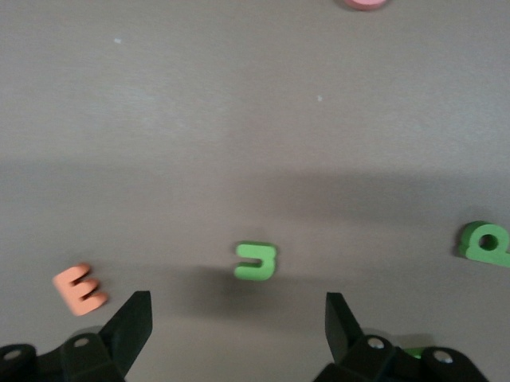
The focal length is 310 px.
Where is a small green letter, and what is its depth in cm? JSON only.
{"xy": [260, 270], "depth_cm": 19.5}
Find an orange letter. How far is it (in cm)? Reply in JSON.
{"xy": [75, 290], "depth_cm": 20.2}
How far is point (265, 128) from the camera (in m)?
0.19
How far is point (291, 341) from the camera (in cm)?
21.0
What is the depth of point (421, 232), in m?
0.20
